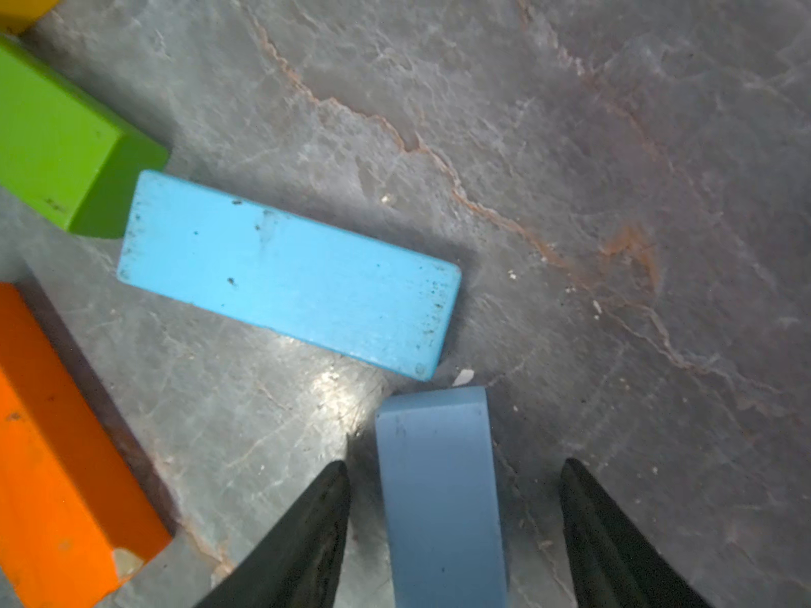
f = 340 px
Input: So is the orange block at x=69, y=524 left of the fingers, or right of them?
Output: left
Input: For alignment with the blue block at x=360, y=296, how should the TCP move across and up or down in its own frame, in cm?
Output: left: 2.5 cm, up: 4.9 cm
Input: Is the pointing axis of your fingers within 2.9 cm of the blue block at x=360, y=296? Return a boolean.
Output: false
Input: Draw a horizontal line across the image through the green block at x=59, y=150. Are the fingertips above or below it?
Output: below
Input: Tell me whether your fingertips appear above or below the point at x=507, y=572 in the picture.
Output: above
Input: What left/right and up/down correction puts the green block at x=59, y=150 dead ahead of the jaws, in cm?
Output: left: 10.4 cm, up: 8.0 cm
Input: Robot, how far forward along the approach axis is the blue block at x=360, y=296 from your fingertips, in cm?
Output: 1.4 cm
